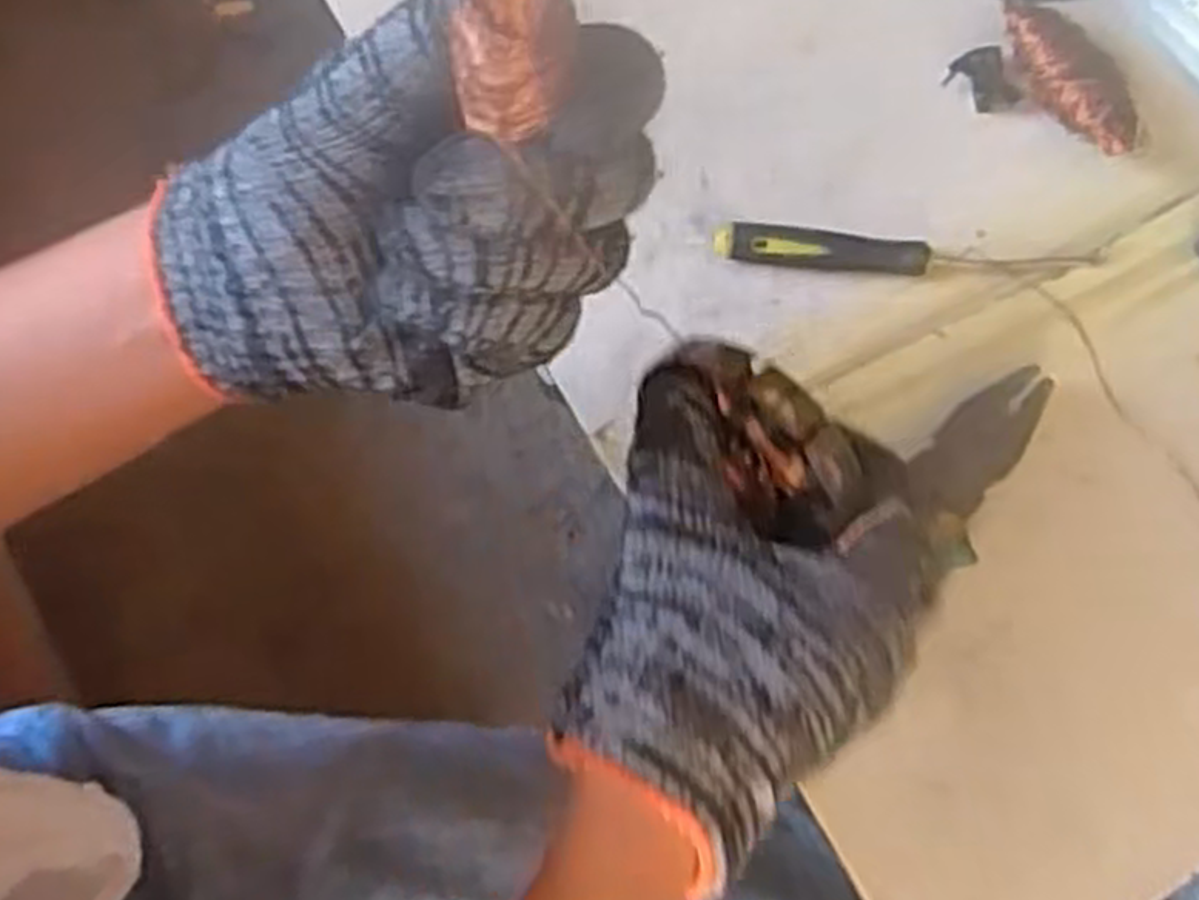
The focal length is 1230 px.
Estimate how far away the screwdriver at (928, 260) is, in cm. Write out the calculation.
Edges: (713, 233), (1095, 265)
Actual size across the line of sight ≈ 15.8 cm
Size in the image = √((1095 - 713)² + (265 - 233)²) = 383 px
Distance from the camera = focal length × actual size / size in the image = 1230 × 15.8 / 383 = 50.7 cm
